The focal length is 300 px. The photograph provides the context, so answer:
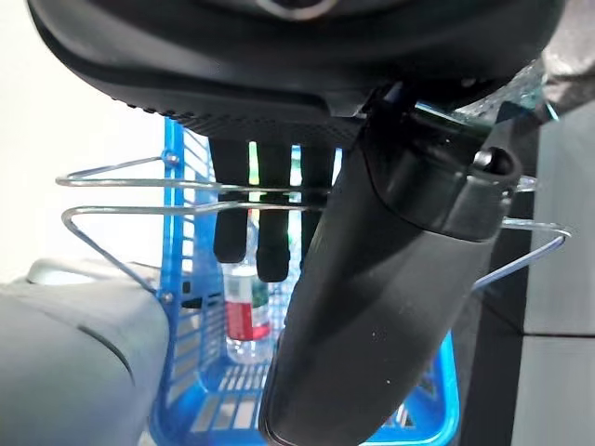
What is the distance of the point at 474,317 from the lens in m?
0.725

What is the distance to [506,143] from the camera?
0.976 meters

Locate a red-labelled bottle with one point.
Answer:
(245,311)

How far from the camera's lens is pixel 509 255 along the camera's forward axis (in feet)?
2.713

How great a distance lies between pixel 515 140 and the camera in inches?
39.15
